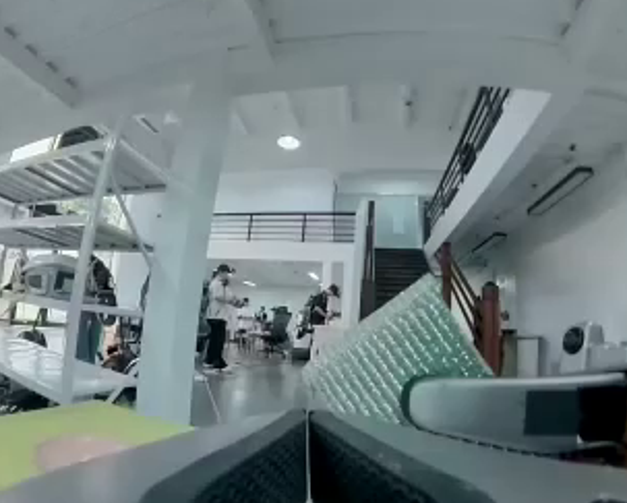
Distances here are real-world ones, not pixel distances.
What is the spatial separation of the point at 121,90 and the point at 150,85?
356mm

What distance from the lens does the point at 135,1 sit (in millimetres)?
1584

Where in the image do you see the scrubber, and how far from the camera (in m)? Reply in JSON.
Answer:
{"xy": [394, 357], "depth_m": 0.146}

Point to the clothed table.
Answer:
(27, 462)

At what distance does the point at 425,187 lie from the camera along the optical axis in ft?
23.138

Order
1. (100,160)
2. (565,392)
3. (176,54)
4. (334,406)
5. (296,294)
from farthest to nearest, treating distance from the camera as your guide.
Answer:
(296,294) > (176,54) > (100,160) > (334,406) > (565,392)

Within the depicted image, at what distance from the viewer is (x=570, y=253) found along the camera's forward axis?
3320 mm

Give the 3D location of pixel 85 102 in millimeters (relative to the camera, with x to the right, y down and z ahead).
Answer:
(-2107, -1416, 2366)

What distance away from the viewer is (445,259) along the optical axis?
539.5cm

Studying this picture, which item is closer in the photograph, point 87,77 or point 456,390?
point 456,390

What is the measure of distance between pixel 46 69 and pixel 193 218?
213.5 centimetres

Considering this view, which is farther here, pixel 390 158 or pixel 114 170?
pixel 390 158

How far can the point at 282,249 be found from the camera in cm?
608.3

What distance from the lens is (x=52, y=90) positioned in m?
2.090

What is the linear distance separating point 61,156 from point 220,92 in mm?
1139

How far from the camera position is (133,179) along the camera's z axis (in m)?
1.905

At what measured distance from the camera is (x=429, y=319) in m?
0.146

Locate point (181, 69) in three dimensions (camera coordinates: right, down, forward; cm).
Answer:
(-102.9, -144.5, 215.2)

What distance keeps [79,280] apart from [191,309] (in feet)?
2.187
